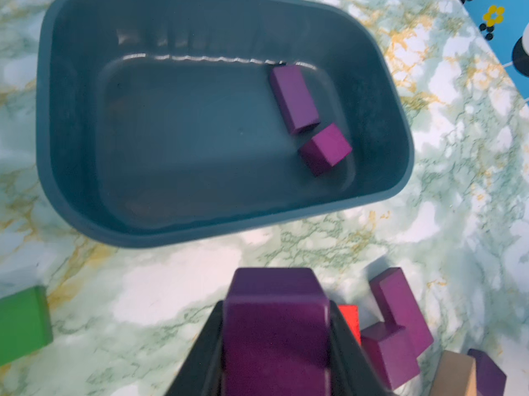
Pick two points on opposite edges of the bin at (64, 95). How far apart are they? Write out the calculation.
Real span ≈ 24.5 cm
Edge pixels: (36, 111), (404, 111)
Span in the image = 404 - 36 = 368 px
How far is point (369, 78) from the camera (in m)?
0.258
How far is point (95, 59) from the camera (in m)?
0.198
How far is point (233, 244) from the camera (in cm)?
21.5
